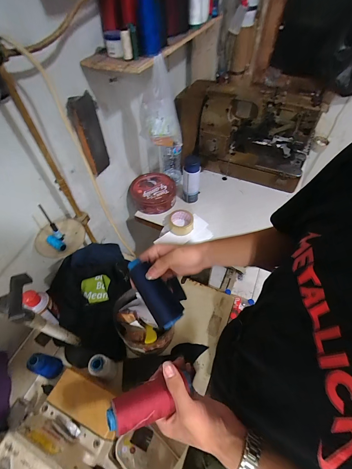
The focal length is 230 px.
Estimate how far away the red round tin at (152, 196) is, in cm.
97.5
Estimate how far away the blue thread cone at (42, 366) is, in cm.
59.4
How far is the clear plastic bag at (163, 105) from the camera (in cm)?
66.2
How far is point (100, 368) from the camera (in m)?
0.565
